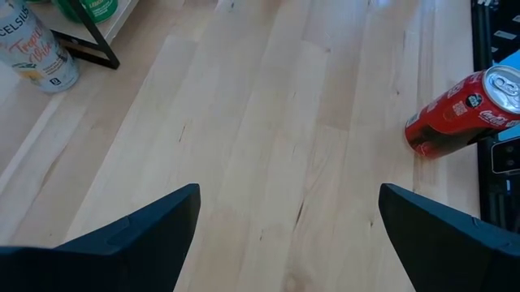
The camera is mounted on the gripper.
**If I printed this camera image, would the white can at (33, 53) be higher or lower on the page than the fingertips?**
Higher

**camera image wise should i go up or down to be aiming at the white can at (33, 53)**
Up

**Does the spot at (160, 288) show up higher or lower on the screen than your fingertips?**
Lower

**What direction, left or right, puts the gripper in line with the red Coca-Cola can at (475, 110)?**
Right

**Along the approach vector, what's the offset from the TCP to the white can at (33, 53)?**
Around 19 centimeters

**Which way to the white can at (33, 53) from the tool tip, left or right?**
Left

